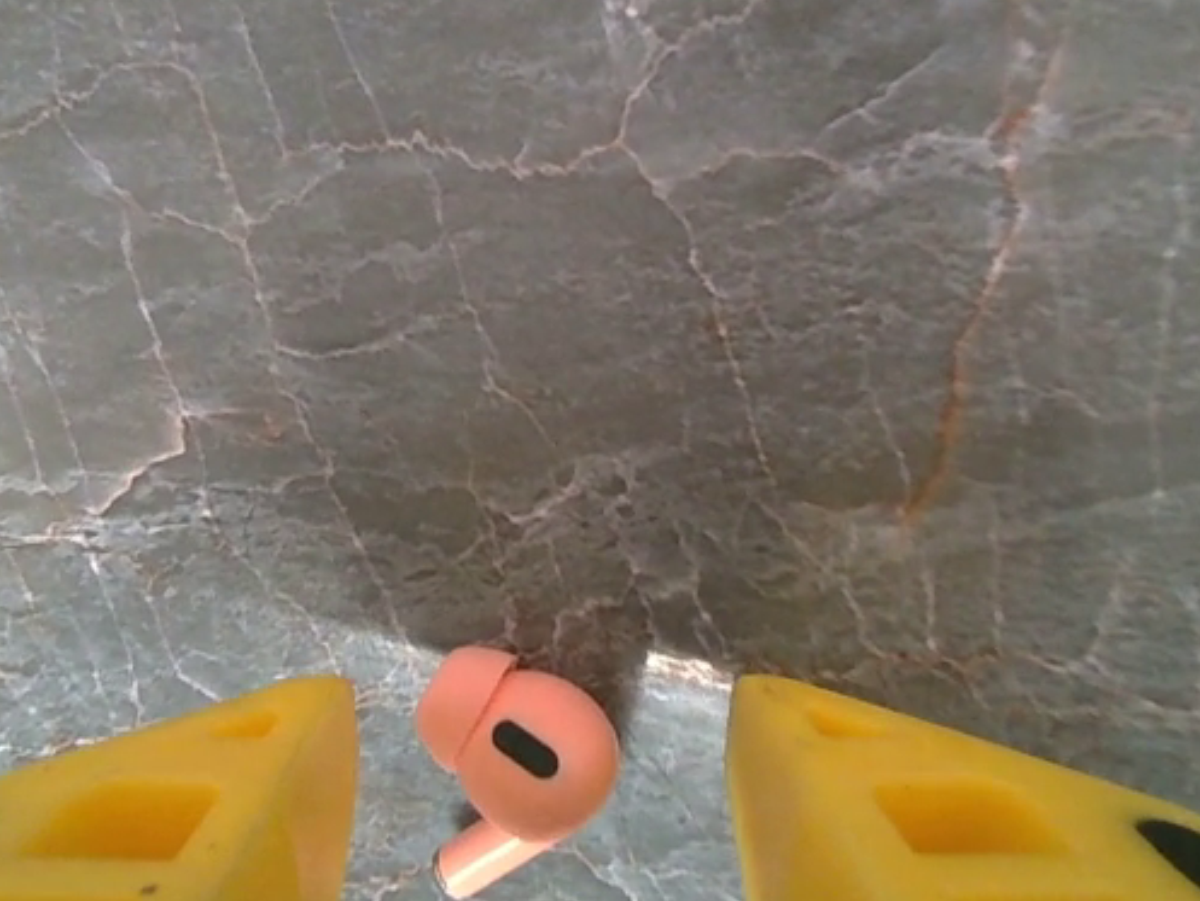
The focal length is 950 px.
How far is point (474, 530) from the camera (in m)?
0.099
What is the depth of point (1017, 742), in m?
0.089
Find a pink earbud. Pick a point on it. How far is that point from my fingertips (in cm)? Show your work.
Where the fingertips would meet: pixel (542, 716), depth ≈ 9.3 cm
Pink earbud: pixel (532, 750), depth ≈ 9.3 cm
Ahead = object depth - fingertip depth = 9.3 - 9.3 = 0.0 cm
Right of the fingertips ≈ -0.1 cm
Down from the fingertips ≈ 0.3 cm
Distance = √(ahead² + right² + down²) = √(0.0² + (-0.1)² + 0.3²) = 0.3 cm
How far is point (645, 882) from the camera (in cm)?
10.5
